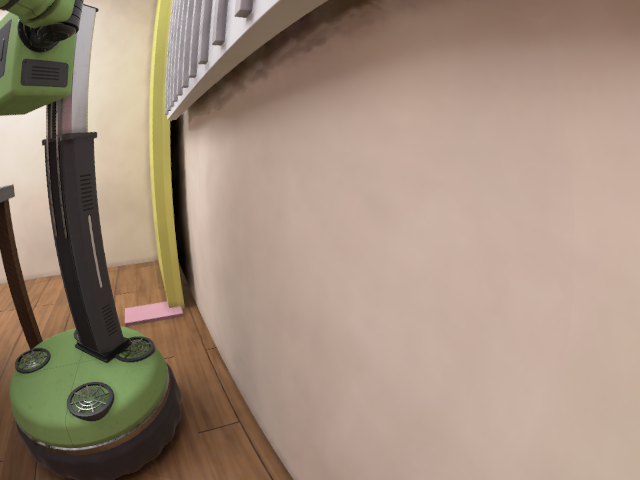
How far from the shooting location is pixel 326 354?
441 millimetres

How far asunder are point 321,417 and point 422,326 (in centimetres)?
31.5

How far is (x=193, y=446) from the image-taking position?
2.533ft

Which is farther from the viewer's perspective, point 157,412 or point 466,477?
point 157,412

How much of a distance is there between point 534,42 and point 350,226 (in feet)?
0.841

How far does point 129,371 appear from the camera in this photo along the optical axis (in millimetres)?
743

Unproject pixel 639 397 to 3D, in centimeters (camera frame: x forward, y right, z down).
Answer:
(11.0, 19.2, 9.5)

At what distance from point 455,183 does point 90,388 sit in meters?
0.925

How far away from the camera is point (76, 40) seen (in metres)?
0.546

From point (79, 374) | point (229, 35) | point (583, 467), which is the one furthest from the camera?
point (79, 374)

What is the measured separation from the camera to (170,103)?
983 millimetres

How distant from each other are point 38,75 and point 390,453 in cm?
90.1

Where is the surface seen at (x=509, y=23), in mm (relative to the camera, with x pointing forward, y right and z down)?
(159, 128, -146)

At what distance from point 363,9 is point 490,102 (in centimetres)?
18.5

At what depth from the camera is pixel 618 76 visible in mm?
109

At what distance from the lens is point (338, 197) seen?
0.368 metres

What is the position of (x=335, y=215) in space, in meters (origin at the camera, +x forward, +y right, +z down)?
(0.378, 0.018, -0.029)

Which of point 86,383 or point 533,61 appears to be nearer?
point 533,61

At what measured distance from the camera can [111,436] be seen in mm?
574

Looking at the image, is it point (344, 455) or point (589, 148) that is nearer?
point (589, 148)

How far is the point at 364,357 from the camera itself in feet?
1.186

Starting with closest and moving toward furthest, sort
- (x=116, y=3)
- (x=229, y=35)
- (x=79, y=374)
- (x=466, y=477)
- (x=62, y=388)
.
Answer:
(x=466, y=477) → (x=229, y=35) → (x=62, y=388) → (x=79, y=374) → (x=116, y=3)

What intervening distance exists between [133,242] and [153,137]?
3.759 ft
